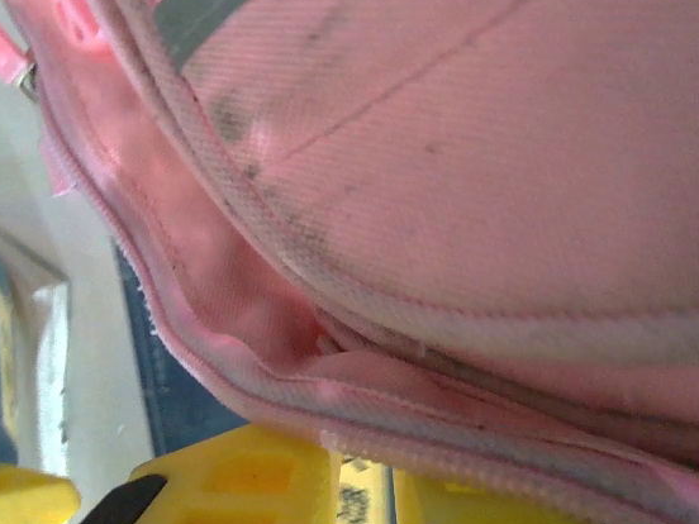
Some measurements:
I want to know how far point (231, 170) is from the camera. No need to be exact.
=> Point (231, 170) sits about 0.09m away.
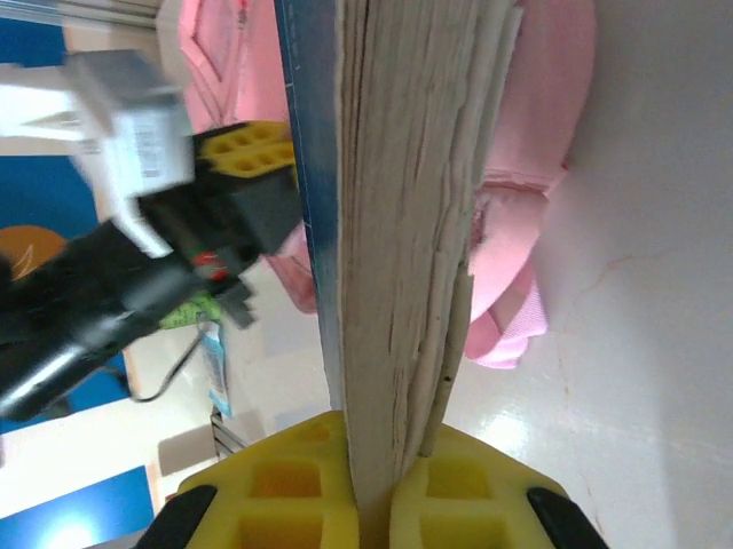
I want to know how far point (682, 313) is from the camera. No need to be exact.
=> Point (682, 313) sits about 0.20m away.
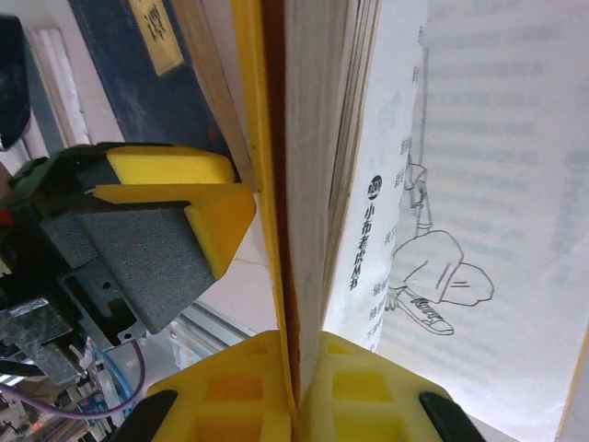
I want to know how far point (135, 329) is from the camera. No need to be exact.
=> Point (135, 329) sits about 0.15m away.
